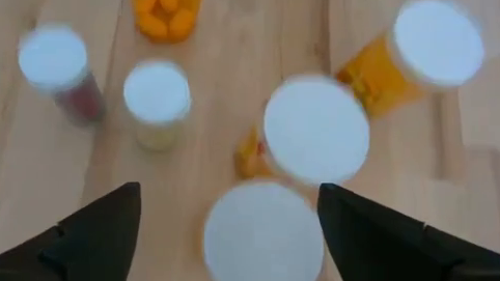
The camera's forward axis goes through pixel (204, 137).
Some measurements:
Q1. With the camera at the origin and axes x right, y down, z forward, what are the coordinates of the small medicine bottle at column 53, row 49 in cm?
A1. (-6.0, -3.6, 13.6)

